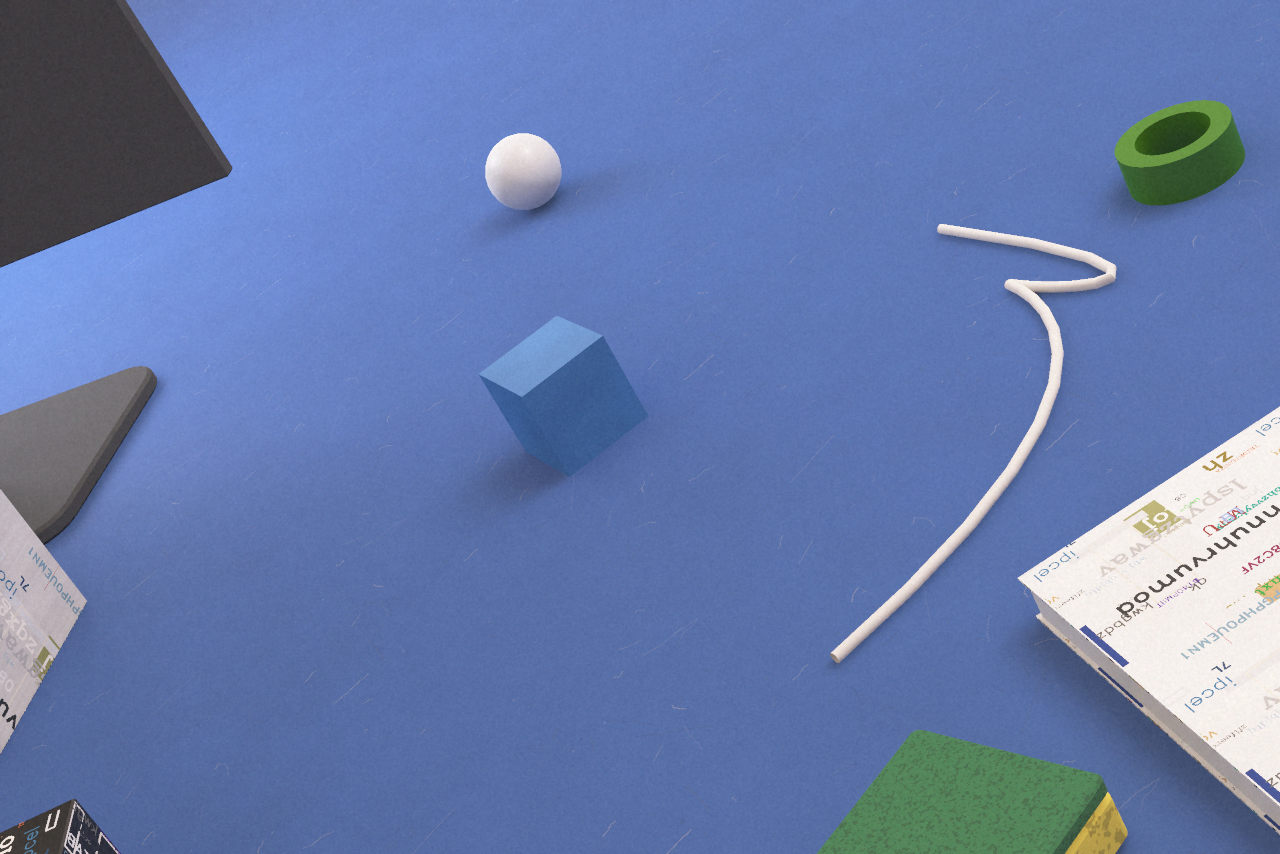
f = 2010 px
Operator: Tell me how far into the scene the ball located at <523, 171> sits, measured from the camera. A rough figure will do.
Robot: Roughly 1.11 m from the viewpoint.
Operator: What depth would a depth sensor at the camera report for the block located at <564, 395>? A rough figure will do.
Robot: About 0.86 m.
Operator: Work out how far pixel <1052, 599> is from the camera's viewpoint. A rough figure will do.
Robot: The camera is 0.63 m from pixel <1052, 599>.
